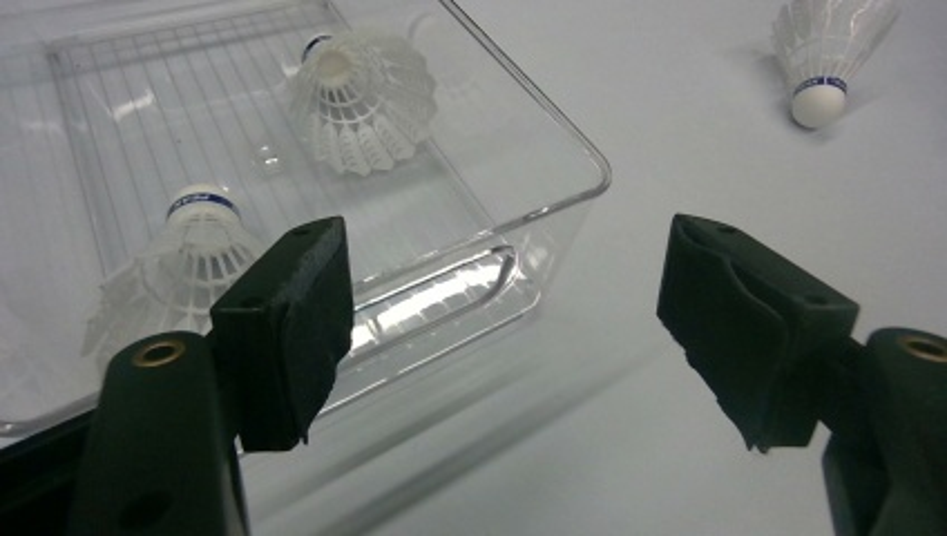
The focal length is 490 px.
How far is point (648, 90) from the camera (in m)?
0.302
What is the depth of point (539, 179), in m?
0.246
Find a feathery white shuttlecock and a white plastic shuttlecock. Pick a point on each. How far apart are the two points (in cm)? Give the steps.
Feathery white shuttlecock: at (829, 32), depth ~ 28.5 cm
White plastic shuttlecock: at (362, 108), depth ~ 24.4 cm
Difference across the image ~ 27.3 cm
Depth difference = 28.5 - 24.4 = 4.1 cm
Straight-line distance = sqrt(difference across the image**2 + depth difference**2) = sqrt(27.3**2 + 4.1**2) = 27.6 cm
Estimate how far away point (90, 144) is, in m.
0.224
